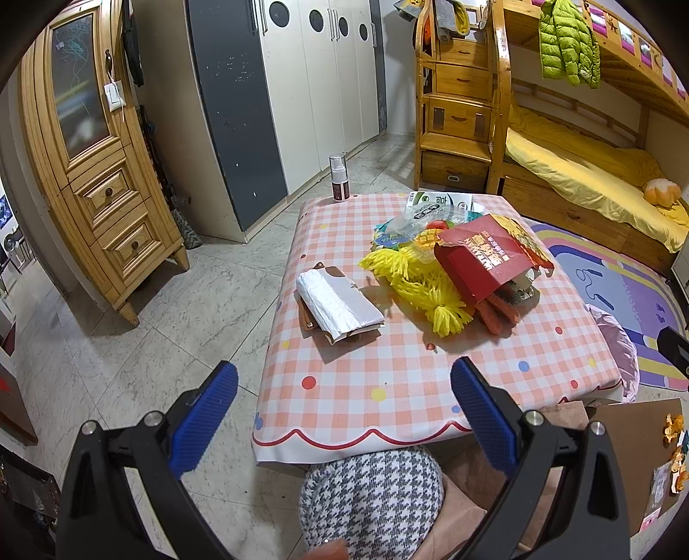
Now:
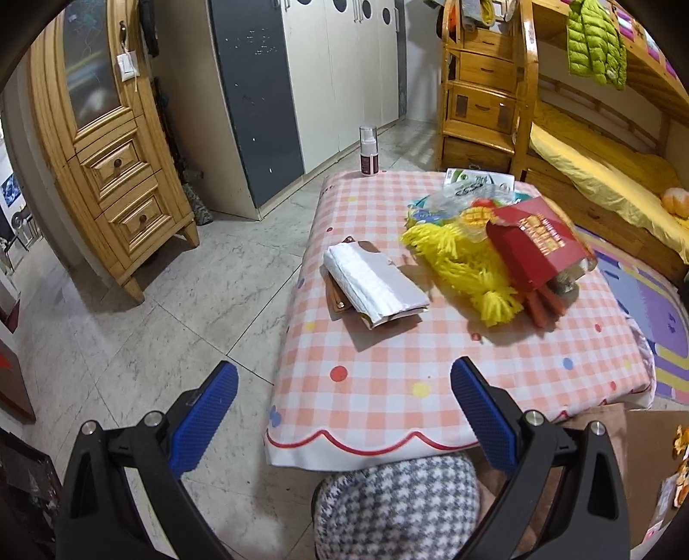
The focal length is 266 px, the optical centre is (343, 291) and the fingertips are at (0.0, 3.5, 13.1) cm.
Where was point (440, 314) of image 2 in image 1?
[397, 328]
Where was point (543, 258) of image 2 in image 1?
[486, 273]
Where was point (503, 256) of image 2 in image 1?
[449, 275]
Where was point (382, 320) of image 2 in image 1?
[341, 337]
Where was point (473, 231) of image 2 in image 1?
[425, 252]
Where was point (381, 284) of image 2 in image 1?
[342, 305]
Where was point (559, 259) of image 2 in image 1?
[503, 273]
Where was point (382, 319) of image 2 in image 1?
[341, 335]
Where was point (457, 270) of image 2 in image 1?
[412, 289]
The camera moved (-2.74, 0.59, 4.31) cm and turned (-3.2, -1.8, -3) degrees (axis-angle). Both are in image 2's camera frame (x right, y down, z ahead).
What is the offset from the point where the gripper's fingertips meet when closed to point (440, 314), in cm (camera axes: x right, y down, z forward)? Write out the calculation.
In image 1: (397, 328)
Lens distortion: too large to triangulate
Depth: about 25.1 cm
Right of the camera: about 9.6 cm
Down from the camera: about 2.3 cm
From the fingertips = (right, down, depth) - fingertips = (9.6, 2.3, 25.1) - (0.0, 3.5, 13.1) = (9.6, -1.2, 12.0) cm
Between the fingers? no
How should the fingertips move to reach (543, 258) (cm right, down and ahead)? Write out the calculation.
In image 1: (486, 273)
Lens distortion: too large to triangulate
Depth: about 17.9 cm
Right of the camera: about 17.1 cm
Down from the camera: about -2.8 cm
From the fingertips = (right, down, depth) - fingertips = (17.1, -2.8, 17.9) - (0.0, 3.5, 13.1) = (17.1, -6.3, 4.8) cm
Between the fingers? no
